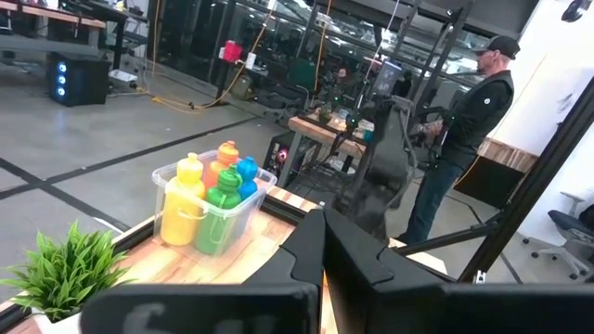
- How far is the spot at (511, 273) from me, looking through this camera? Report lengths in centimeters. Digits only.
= 304.4
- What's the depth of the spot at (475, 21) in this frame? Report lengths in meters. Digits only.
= 4.024
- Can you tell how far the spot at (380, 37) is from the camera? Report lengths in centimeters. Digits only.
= 415.7
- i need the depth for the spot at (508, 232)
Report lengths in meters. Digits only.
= 0.704
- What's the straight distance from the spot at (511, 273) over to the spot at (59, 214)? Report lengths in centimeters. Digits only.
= 387.4
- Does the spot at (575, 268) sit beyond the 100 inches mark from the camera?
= Yes.
